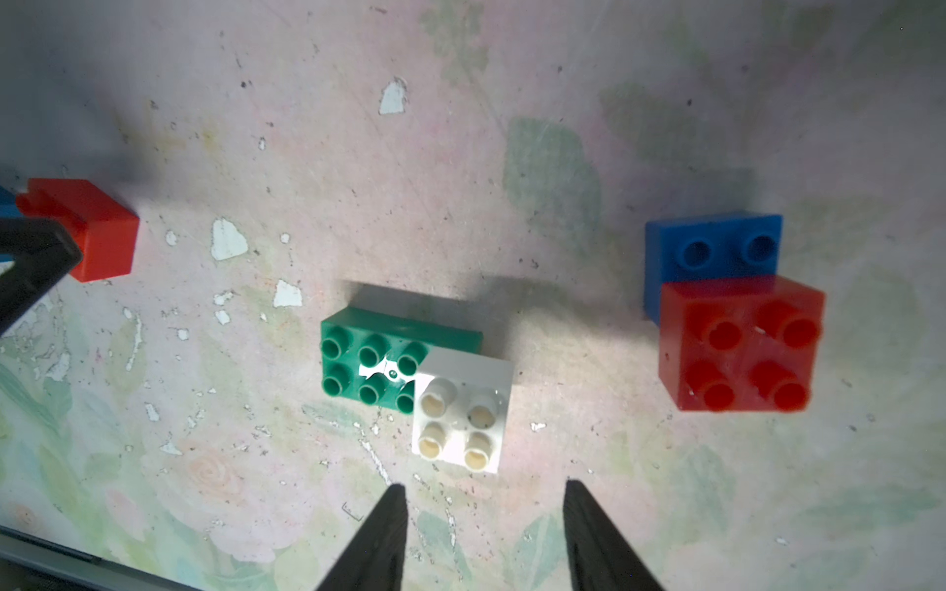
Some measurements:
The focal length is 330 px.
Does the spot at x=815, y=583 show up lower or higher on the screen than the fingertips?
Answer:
lower
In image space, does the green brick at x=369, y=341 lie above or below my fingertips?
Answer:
above
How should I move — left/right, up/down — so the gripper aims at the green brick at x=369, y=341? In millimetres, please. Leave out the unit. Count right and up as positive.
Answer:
(-42, 17)
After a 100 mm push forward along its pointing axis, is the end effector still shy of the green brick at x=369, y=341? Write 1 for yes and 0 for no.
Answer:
0
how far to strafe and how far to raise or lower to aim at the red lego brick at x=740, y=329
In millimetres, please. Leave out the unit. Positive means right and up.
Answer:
(65, 45)
